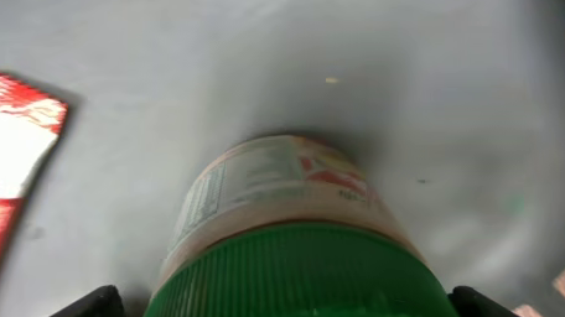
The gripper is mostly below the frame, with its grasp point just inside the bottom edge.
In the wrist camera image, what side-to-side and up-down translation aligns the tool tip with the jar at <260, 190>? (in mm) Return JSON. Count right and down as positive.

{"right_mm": -5, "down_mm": -27}

